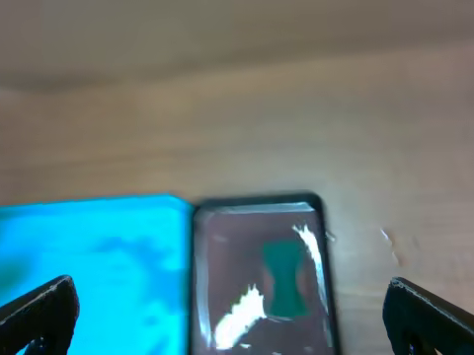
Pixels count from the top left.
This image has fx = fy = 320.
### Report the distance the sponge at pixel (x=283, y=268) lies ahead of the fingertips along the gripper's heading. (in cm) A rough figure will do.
The forward distance from the fingertips along the gripper's pointing direction to the sponge at pixel (x=283, y=268) is 27 cm.

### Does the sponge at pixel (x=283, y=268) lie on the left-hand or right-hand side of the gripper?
Relative to the gripper, the sponge at pixel (x=283, y=268) is on the right.

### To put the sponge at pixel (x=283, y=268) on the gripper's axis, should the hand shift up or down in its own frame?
In the gripper's own frame, the vertical direction toward the sponge at pixel (x=283, y=268) is down.

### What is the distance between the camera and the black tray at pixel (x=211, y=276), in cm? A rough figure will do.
Looking through the camera, the black tray at pixel (x=211, y=276) is about 45 cm away.

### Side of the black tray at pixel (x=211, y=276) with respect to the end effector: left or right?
Horizontally, the black tray at pixel (x=211, y=276) is offset from the gripper to the left.

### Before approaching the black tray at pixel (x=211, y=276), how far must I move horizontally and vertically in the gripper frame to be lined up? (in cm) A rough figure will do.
In the gripper's own frame, pointing the fingers straight at the black tray at pixel (x=211, y=276) calls for a shift of 3 cm to the left and 25 cm down.

